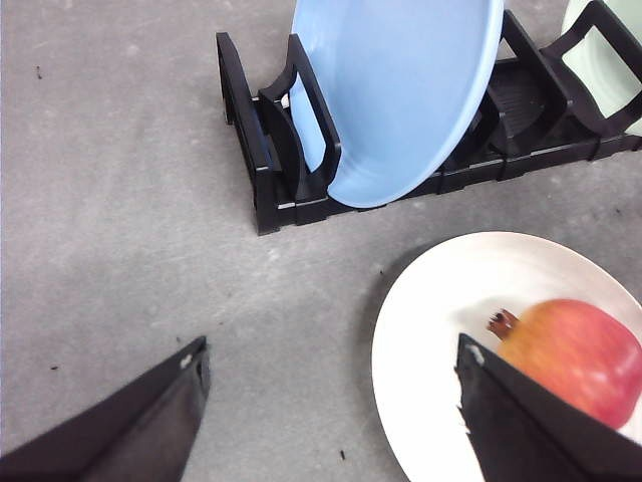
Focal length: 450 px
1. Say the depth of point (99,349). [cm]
28.8cm
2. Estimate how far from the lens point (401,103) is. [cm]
29.7cm
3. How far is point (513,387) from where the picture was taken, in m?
0.097m
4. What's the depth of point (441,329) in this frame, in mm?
315mm
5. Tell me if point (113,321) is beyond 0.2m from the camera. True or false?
true
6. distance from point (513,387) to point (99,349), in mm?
268mm
